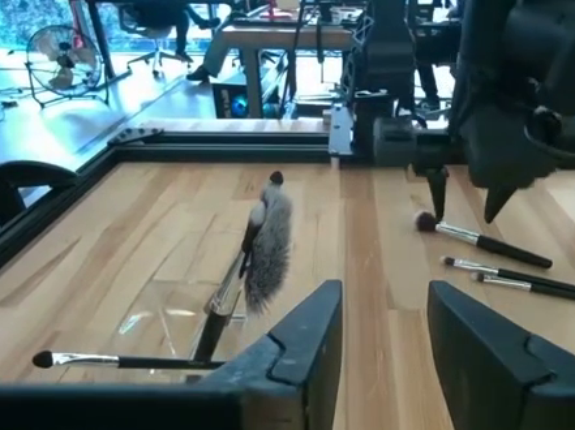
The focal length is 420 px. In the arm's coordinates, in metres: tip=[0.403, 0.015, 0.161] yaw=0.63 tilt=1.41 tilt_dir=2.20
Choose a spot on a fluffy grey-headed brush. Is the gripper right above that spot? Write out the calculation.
Fluffy grey-headed brush: pixel (266, 252)
Spot straight below the gripper: below the picture
Gap right in the picture ≈ -0.054 m
Gap up in the picture ≈ 0.095 m
Picture right, in the arm's axes = (cos(yaw), sin(yaw)) = (cos(0.63), sin(0.63)) = (0.808, 0.589)
Picture up, in the arm's axes = (-sin(yaw), cos(yaw)) = (-0.589, 0.808)
Move = gap right × picture right + gap up × picture up = -0.054 × (0.808, 0.589) + 0.095 × (-0.589, 0.808) = (-0.100, 0.045) m
Goal = tip + move = (0.403, 0.015) + (-0.100, 0.045) = (0.303, 0.060) m
Length of the move = √((-0.100)² + 0.045²) = 0.110 m
Lined up (within 0.02 m)? 0.110 ≥ 0.02, so no
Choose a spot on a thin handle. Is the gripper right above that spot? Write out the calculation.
Thin handle: pixel (493, 245)
Spot straight below the gripper: below the picture
Gap right in the picture ≈ 0.124 m
Gap up in the picture ≈ 0.267 m
Picture right, in the arm's axes = (cos(yaw), sin(yaw)) = (cos(0.63), sin(0.63)) = (0.808, 0.589)
Picture up, in the arm's axes = (-sin(yaw), cos(yaw)) = (-0.589, 0.808)
Move = gap right × picture right + gap up × picture up = 0.124 × (0.808, 0.589) + 0.267 × (-0.589, 0.808) = (-0.057, 0.289) m
Goal = tip + move = (0.403, 0.015) + (-0.057, 0.289) = (0.346, 0.304) m
Length of the move = √((-0.057)² + 0.289²) = 0.295 m
Lined up (within 0.02 m)? 0.295 ≥ 0.02, so no
